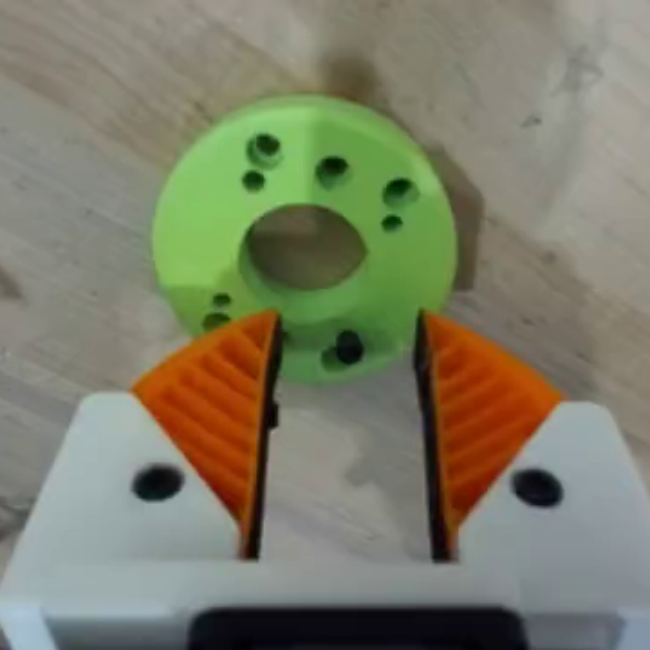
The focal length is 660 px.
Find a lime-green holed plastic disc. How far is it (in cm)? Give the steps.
Position in the image: (302, 150)
Edges: (173, 169), (443, 299)
Apparent size = sqrt((443 - 173)^2 + (299 - 169)^2) = 300 px
True size: about 8.9 cm
Distance from the camera = focal length * true size / apparent size = 660 * 8.9 / 300 = 19.6 cm
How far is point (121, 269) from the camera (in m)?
0.216
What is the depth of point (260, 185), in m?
0.195
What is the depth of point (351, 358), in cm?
21.2
